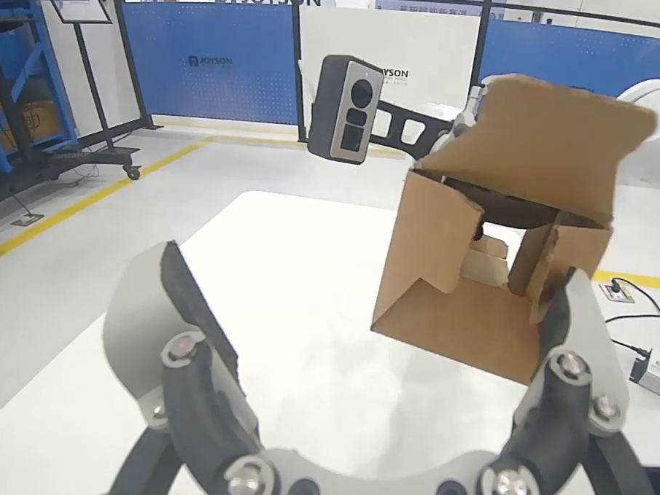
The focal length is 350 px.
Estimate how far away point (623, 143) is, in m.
0.081
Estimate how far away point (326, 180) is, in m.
2.475
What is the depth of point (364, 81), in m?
0.226
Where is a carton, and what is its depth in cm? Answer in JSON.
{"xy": [545, 145], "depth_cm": 9.2}
